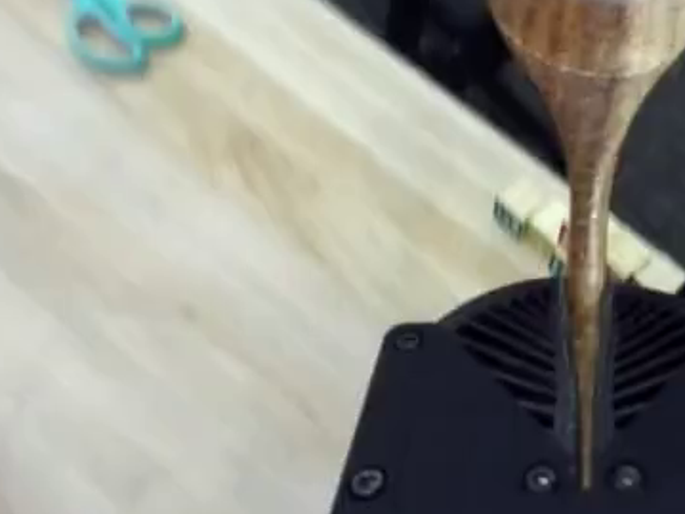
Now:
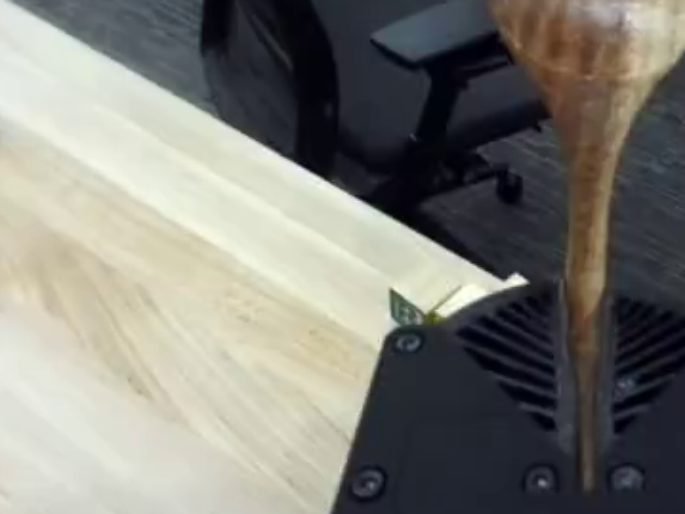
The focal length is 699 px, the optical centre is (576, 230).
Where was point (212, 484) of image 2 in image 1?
[373, 330]
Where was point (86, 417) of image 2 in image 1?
[285, 273]
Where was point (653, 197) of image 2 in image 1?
out of view
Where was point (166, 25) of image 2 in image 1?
out of view
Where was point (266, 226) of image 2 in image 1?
[399, 131]
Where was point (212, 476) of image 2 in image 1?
[373, 324]
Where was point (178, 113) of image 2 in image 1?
[323, 20]
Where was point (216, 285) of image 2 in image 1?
[365, 179]
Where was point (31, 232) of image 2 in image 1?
[226, 122]
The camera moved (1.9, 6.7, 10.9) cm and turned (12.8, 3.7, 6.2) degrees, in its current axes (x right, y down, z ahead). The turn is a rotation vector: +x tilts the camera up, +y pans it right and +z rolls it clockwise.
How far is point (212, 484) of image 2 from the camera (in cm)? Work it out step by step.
Match in image 1: (373, 330)
Lens distortion: small
Corrected for the turn = (373, 330) rotated by (-12.8, -3.7, -6.2) degrees = (330, 528)
Parallax in x = 330 − 212 = 118 px
Pixels from centre = 330 − 576 = -246 px
Depth = (focal length × move right − pixels from centre × move ahead) ÷ parallax = (699 × 1.9 − (-246) × 10.9) ÷ 118 = (1328.1 − (-2681.4)) ÷ 118 = 4009.5 ÷ 118 = 34.0 cm
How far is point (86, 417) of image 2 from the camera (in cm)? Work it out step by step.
Match in image 1: (285, 273)
Lens distortion: small
Corrected for the turn = (285, 273) rotated by (-12.8, -3.7, -6.2) degrees = (231, 475)
Parallax in x = 231 − 86 = 145 px
Pixels from centre = 231 − 576 = -345 px
Depth = (focal length × move right − pixels from centre × move ahead) ÷ parallax = (699 × 1.9 − (-345) × 10.9) ÷ 145 = (1328.1 − (-3760.5)) ÷ 145 = 5088.6 ÷ 145 = 35.1 cm
